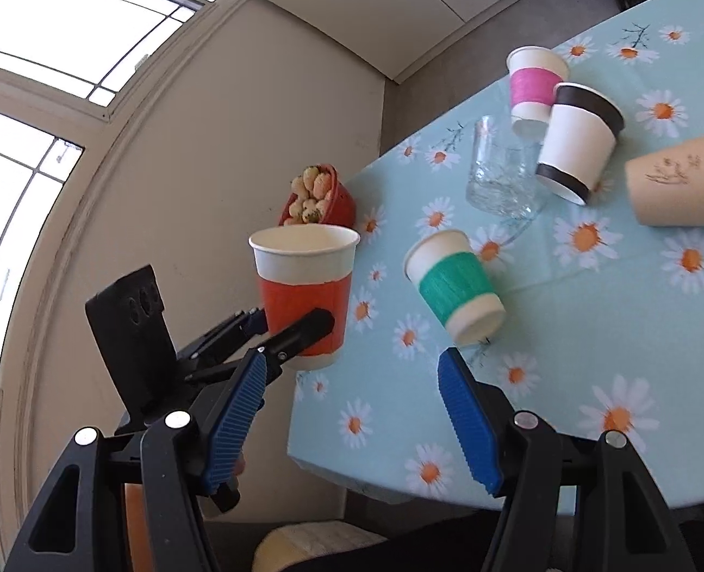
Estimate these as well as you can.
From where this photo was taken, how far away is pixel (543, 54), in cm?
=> 23.9
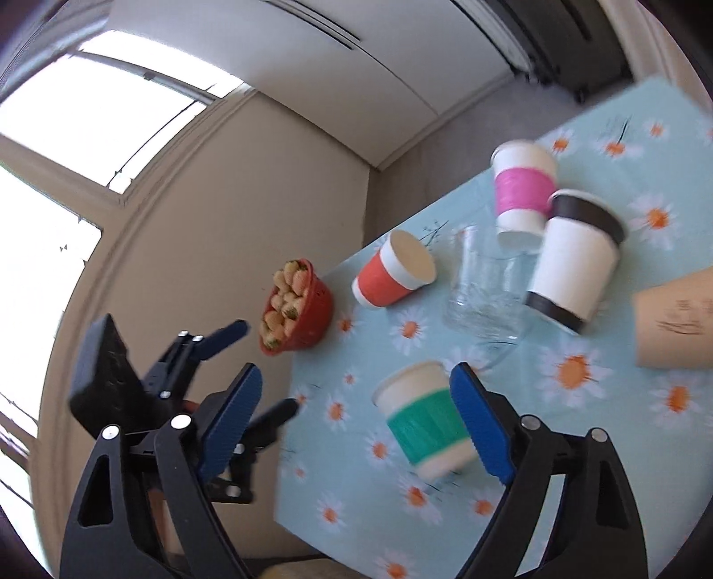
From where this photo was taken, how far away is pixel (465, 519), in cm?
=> 16.8
